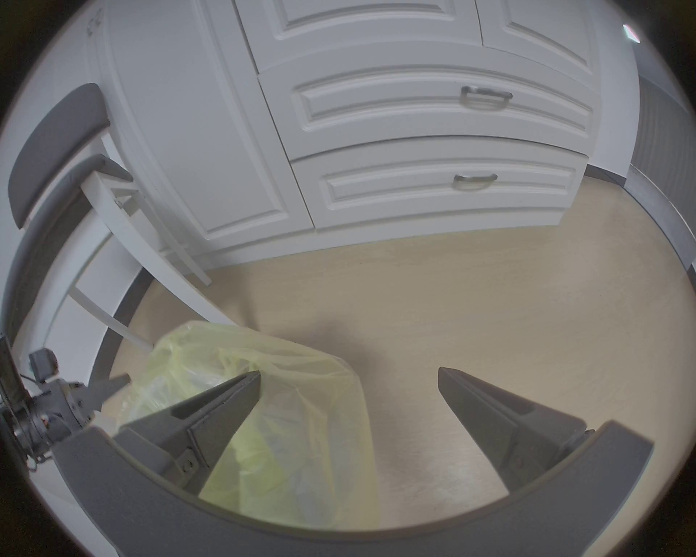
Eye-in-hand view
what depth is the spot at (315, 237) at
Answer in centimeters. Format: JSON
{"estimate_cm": 51.2}
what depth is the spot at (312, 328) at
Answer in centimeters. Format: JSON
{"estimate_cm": 39.1}
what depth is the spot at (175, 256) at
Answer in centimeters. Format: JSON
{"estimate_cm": 54.4}
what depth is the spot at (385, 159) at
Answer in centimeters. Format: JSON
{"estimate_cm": 33.9}
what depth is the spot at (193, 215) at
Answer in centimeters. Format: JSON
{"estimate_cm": 43.0}
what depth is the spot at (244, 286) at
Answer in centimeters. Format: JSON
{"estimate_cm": 52.2}
